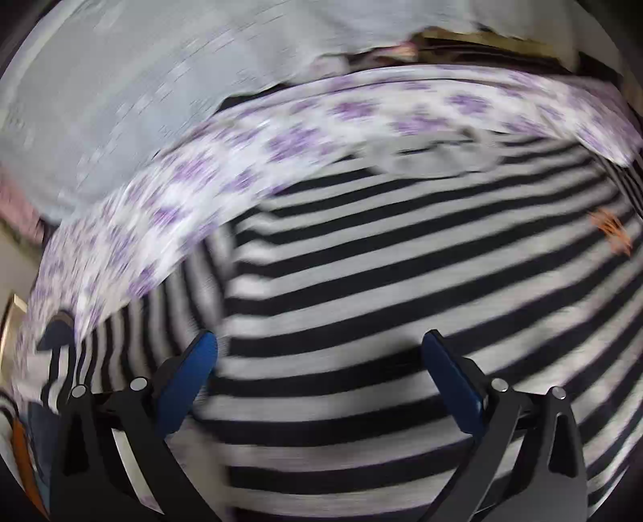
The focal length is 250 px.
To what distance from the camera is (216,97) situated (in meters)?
0.414

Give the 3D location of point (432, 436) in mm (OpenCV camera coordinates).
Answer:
(53, 80, 85)

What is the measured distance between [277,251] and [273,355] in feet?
0.259

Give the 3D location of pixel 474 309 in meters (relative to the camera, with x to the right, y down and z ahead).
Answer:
(0.087, 0.026, 0.118)

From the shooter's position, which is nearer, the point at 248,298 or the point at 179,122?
the point at 248,298

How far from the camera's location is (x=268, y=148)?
295 millimetres

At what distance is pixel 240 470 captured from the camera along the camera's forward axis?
3.74 inches

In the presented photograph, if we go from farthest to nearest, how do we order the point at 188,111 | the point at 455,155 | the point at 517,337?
the point at 188,111 > the point at 455,155 > the point at 517,337

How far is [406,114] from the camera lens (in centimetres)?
25.4

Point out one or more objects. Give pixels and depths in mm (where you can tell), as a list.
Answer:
- purple-flowered bedsheet (225, 169): 301 mm
- small black-and-grey striped sweater (402, 289): 140 mm
- orange logo (613, 233)

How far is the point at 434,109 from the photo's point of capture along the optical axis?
243 mm

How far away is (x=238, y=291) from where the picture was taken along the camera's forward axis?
0.528ft

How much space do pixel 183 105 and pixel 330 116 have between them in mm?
380

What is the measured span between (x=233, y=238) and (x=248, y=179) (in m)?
0.120

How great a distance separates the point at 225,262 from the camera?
0.597 feet

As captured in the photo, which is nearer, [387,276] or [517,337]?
[517,337]

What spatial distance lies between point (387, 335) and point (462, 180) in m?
0.151

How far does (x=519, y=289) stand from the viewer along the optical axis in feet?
0.372
